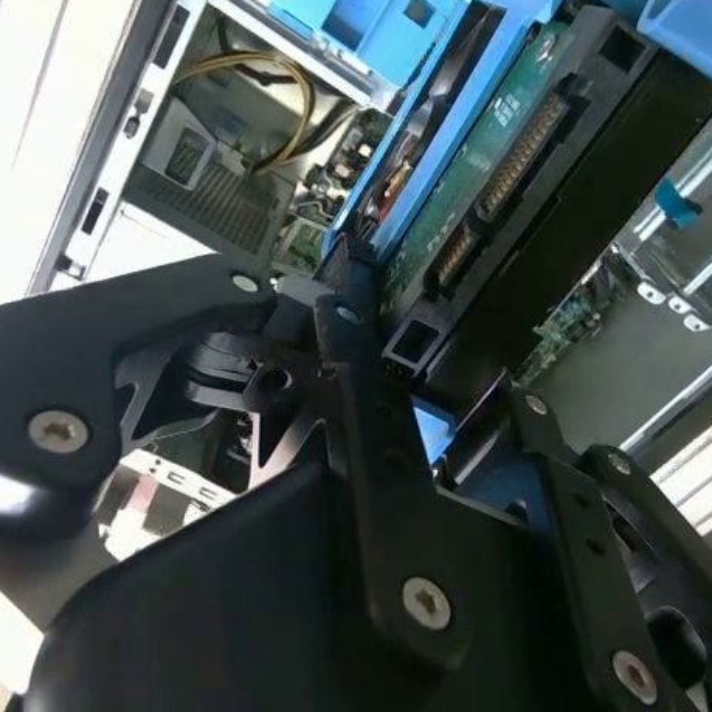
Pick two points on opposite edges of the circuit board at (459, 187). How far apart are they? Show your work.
Physical size ≈ 6.5 cm
Edges: (381, 312), (563, 25)
Apparent size = sqrt((563 - 381)^2 + (312 - 25)^2) = 340 px
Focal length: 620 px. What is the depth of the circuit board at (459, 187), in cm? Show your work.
Depth = focal length * physical size / apparent size = 620 * 6.5 / 340 = 11.9 cm
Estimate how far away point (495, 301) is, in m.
0.117
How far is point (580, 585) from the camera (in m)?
0.076
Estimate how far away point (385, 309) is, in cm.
13.3
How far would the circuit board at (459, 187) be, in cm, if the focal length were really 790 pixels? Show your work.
Depth = focal length * physical size / apparent size = 790 * 6.5 / 340 = 15.1 cm
